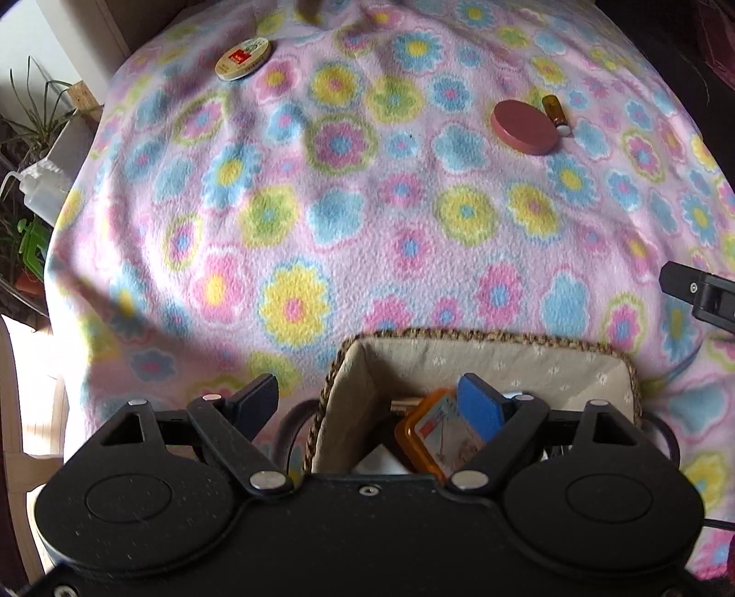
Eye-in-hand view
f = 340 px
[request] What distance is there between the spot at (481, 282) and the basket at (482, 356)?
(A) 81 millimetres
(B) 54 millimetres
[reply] B
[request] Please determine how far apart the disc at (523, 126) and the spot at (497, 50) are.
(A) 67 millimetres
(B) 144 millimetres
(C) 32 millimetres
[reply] B
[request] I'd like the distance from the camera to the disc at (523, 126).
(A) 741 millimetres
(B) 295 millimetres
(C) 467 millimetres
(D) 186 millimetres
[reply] B
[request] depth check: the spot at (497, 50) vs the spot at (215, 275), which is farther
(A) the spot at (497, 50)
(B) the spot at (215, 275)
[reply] A
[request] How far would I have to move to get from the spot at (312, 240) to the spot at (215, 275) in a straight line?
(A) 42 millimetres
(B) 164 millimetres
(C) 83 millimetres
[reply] C
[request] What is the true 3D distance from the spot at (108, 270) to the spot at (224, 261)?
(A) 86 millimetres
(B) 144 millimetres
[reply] B
